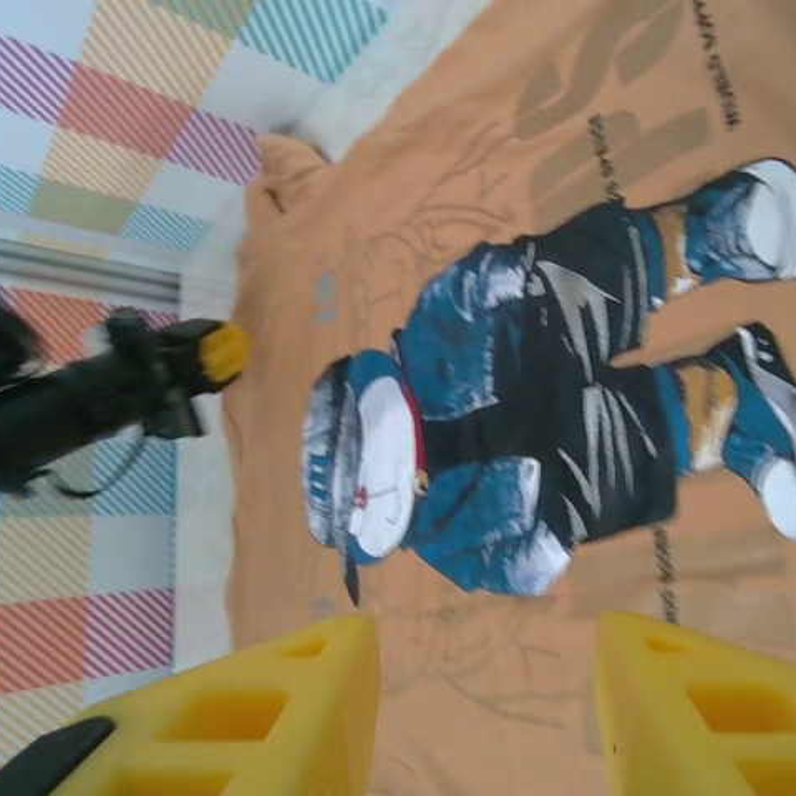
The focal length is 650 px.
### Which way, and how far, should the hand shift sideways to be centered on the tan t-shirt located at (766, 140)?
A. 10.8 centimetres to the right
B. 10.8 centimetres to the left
A.

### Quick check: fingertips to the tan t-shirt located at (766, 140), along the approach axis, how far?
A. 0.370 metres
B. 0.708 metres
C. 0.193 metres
C.

